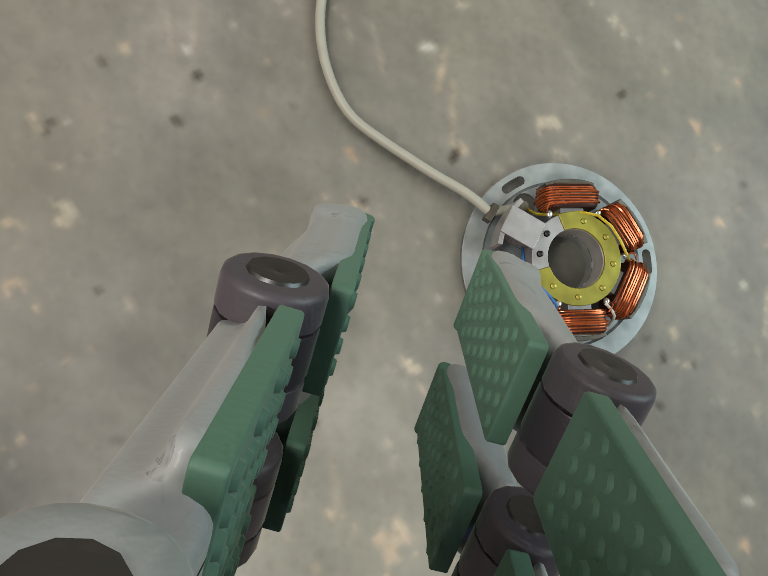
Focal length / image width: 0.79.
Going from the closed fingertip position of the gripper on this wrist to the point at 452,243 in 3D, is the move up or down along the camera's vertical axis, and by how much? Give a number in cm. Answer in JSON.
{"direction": "up", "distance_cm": 4.4}

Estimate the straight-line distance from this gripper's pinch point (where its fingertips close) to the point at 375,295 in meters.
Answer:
0.23

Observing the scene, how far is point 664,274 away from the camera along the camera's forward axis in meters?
0.40

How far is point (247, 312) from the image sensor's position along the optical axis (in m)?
0.08

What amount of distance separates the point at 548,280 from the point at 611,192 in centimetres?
8.4

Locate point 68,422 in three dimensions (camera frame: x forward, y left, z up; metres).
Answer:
(0.324, 0.168, -0.072)

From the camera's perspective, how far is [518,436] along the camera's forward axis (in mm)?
97

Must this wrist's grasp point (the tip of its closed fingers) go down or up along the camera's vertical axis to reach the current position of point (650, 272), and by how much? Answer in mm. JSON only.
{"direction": "up", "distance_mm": 26}

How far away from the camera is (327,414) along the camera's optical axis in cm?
34.7

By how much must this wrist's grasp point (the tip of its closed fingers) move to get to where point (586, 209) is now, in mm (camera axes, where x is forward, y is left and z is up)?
(241, -121, 64)

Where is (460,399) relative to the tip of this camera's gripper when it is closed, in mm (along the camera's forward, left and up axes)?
(4, -14, -8)

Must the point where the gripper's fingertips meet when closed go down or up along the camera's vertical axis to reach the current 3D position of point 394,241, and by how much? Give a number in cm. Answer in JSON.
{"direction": "up", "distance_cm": 4.4}

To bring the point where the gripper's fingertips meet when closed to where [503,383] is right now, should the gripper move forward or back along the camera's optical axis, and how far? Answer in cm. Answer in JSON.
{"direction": "back", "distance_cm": 2.9}

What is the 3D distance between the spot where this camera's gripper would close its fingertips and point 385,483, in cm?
24.0

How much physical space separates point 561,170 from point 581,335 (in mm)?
107

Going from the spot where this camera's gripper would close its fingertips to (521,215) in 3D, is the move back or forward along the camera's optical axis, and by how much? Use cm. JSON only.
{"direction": "forward", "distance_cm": 22.8}

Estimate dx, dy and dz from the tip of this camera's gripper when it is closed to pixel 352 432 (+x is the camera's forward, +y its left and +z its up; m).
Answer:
(0.220, 0.020, -0.067)

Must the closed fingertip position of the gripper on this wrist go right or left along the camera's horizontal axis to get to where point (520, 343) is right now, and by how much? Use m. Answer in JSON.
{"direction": "right", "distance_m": 0.020}

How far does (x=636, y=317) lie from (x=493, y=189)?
0.397 feet

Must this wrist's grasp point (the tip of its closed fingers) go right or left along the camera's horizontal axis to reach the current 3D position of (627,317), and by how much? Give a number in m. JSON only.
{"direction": "right", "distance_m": 0.143}
